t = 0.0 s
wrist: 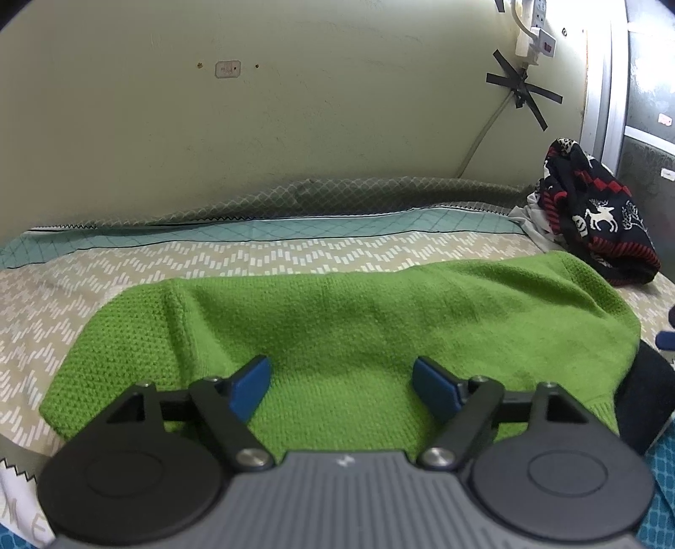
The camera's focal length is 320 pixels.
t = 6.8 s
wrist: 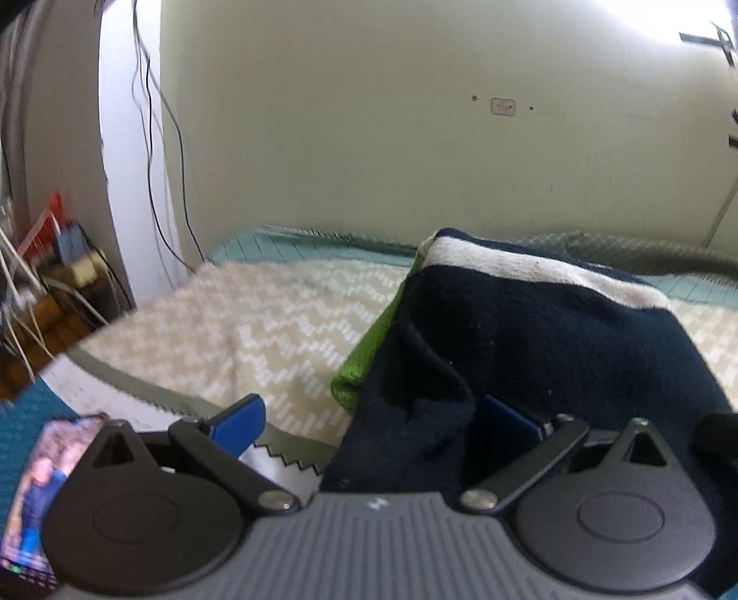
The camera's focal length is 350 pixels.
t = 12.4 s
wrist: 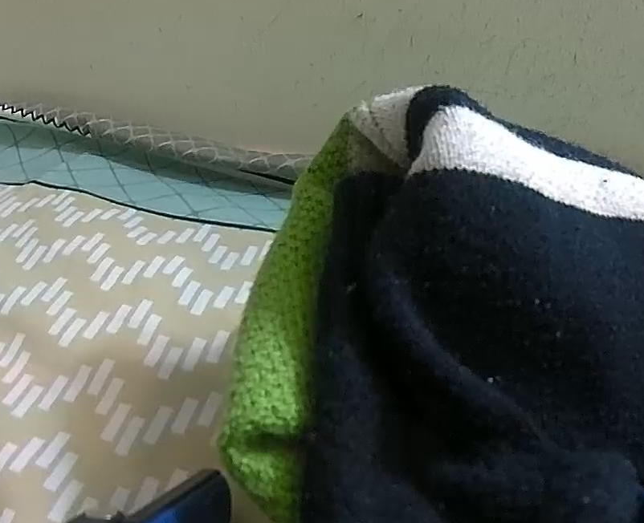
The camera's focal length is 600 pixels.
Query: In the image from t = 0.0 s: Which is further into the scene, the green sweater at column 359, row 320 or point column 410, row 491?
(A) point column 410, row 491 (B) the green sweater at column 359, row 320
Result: (B)
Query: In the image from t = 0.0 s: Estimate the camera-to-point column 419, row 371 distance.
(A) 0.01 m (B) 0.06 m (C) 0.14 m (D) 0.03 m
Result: (C)
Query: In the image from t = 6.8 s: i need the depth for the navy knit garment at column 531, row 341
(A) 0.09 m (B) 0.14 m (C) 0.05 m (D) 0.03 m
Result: (B)
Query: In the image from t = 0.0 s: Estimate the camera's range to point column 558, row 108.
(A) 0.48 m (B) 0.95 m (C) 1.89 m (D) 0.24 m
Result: (A)
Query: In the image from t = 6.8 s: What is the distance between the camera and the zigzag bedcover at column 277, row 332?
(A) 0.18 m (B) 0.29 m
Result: (B)
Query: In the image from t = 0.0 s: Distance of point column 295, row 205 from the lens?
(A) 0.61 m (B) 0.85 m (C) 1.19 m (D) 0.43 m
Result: (D)
